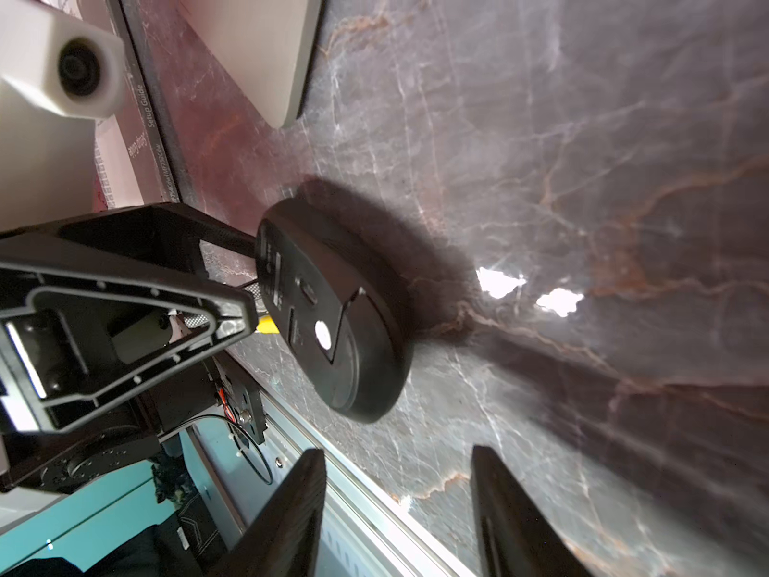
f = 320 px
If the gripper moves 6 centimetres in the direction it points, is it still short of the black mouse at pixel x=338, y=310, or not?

no

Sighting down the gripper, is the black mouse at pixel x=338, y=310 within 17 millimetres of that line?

no

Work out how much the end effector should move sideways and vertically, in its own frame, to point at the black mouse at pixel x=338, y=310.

1.9 centimetres to the left and 3.3 centimetres up

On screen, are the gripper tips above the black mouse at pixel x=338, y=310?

no

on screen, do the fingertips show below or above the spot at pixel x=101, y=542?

above

